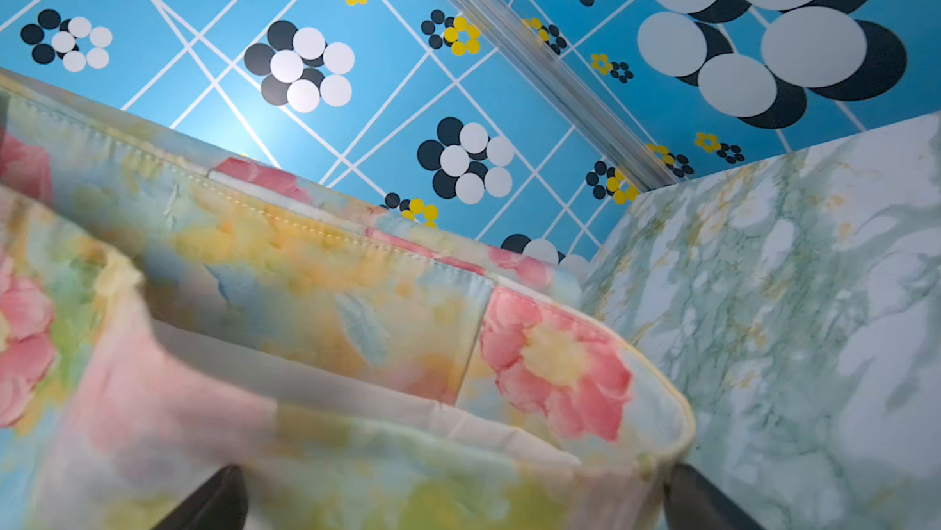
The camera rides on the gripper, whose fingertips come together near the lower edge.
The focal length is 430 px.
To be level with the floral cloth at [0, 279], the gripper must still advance 4.5 centimeters.
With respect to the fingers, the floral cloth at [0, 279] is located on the left.
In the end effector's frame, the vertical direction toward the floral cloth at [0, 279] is up.
